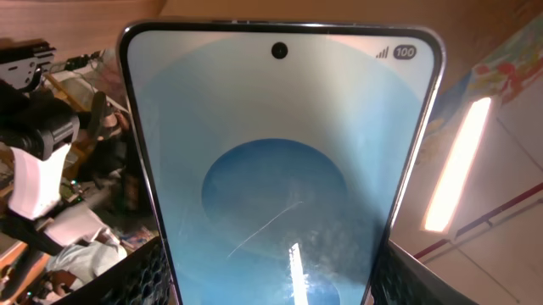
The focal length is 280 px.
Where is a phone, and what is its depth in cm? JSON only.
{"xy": [280, 107], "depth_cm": 6.5}
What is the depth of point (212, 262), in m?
0.087
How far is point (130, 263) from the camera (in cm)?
7.0
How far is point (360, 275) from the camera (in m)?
0.090
